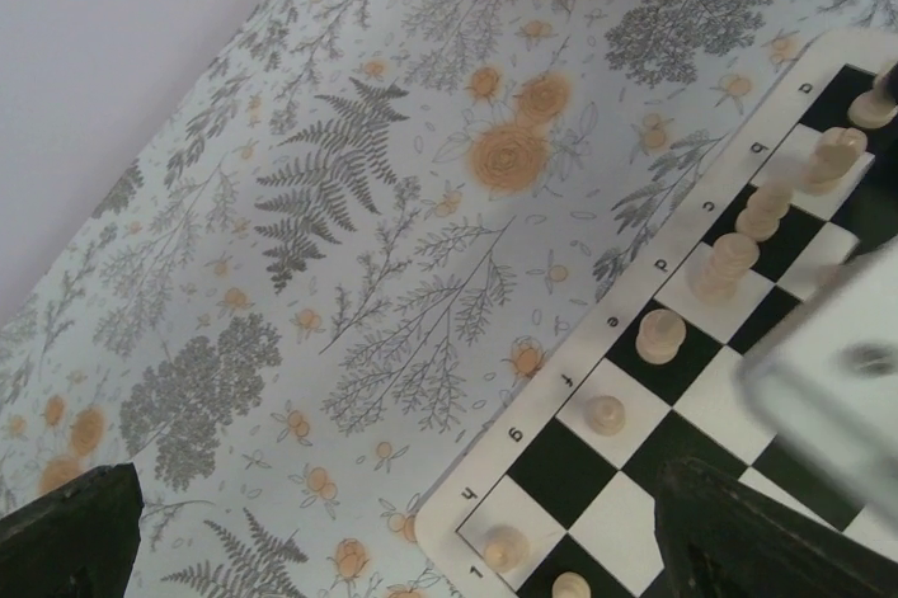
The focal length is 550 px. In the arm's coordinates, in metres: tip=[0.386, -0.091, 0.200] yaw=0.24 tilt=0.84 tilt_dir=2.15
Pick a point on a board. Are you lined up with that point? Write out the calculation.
Board: pixel (549, 479)
Where the gripper would land if it went straight down: (538, 490)
Offset right in the image ≈ 0.006 m
Offset up in the image ≈ 0.005 m
Image right, in the arm's axes = (cos(yaw), sin(yaw)) = (cos(0.24), sin(0.24)) = (0.971, 0.238)
Image up, in the arm's axes = (-sin(yaw), cos(yaw)) = (-0.238, 0.971)
Move = offset right × image right + offset up × image up = 0.006 × (0.971, 0.238) + 0.005 × (-0.238, 0.971) = (0.005, 0.006) m
Goal = tip + move = (0.386, -0.091) + (0.005, 0.006) = (0.391, -0.085) m
Distance to move = √(0.005² + 0.006²) = 0.008 m
Lined up (within 0.02 m)? 0.008 < 0.02, so yes
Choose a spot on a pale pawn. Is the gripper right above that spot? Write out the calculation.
Pale pawn: pixel (840, 144)
Where the gripper would land if it went straight down: (538, 490)
Offset right in the image ≈ 0.140 m
Offset up in the image ≈ 0.131 m
Image right, in the arm's axes = (cos(yaw), sin(yaw)) = (cos(0.24), sin(0.24)) = (0.971, 0.238)
Image up, in the arm's axes = (-sin(yaw), cos(yaw)) = (-0.238, 0.971)
Move = offset right × image right + offset up × image up = 0.140 × (0.971, 0.238) + 0.131 × (-0.238, 0.971) = (0.105, 0.161) m
Goal = tip + move = (0.386, -0.091) + (0.105, 0.161) = (0.491, 0.070) m
Distance to move = √(0.105² + 0.161²) = 0.192 m
Lined up (within 0.02 m)? 0.192 ≥ 0.02, so no
